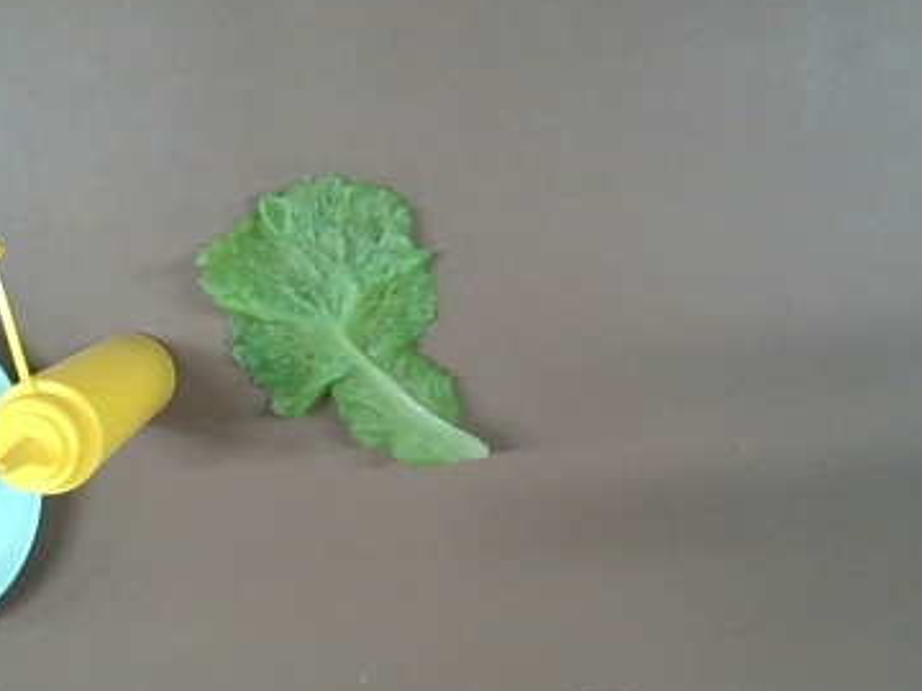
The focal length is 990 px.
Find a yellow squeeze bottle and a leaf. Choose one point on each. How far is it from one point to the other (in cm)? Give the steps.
Yellow squeeze bottle: pixel (67, 418), depth ≈ 38.7 cm
Leaf: pixel (323, 285), depth ≈ 50.4 cm
Offset across the image ≈ 11.3 cm
Depth offset = 50.4 − 38.7 = 11.7 cm
Distance = √(offset across the image² + depth offset²) = √(11.3² + 11.7²) = 16.3 cm
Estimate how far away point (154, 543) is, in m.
0.547
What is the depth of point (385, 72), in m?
0.502
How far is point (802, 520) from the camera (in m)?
0.528
